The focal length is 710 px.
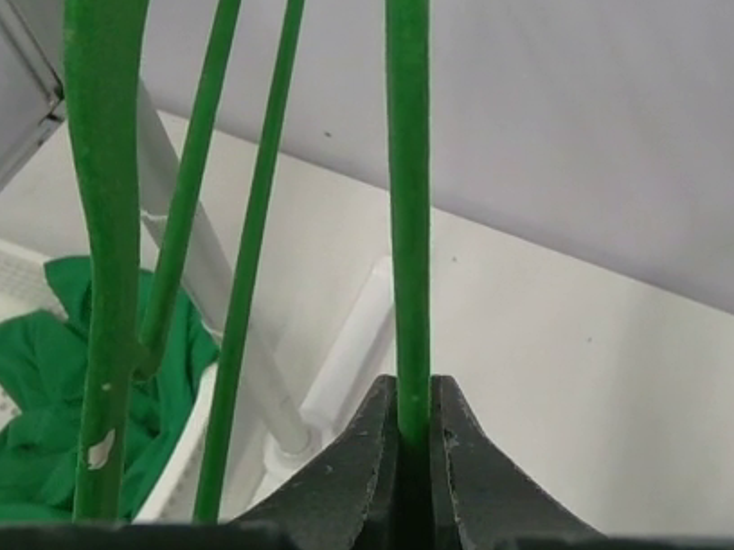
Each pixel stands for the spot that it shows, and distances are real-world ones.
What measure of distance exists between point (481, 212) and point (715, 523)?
1.092 feet

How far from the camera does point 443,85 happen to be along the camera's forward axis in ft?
1.822

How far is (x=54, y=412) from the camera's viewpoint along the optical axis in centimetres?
56.9

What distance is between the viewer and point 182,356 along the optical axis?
0.509m

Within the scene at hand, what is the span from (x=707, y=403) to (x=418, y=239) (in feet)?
1.769

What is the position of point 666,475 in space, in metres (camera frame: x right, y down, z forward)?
(0.236, 0.158, 0.530)

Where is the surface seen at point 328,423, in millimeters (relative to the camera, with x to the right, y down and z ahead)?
(-29, 116, 551)

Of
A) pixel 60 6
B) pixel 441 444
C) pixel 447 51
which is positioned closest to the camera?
pixel 441 444

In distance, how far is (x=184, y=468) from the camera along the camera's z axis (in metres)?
0.478

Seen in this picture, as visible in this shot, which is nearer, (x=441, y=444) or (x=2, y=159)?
(x=441, y=444)

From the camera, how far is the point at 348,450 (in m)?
0.100

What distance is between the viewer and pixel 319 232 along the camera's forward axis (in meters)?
0.673

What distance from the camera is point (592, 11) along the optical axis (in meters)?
0.440

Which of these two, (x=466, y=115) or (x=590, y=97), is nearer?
(x=590, y=97)

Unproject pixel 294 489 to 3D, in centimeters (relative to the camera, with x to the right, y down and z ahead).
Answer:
(-0.9, 2.6, 8.7)

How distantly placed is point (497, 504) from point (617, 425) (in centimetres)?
51.9

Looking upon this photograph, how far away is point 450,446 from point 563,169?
0.503m

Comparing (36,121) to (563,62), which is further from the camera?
(36,121)

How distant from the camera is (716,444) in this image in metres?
0.538

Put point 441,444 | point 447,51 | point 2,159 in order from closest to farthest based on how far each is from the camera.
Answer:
1. point 441,444
2. point 447,51
3. point 2,159

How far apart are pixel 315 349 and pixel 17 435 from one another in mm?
239

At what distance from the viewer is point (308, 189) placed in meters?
0.699

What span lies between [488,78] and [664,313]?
0.857ft
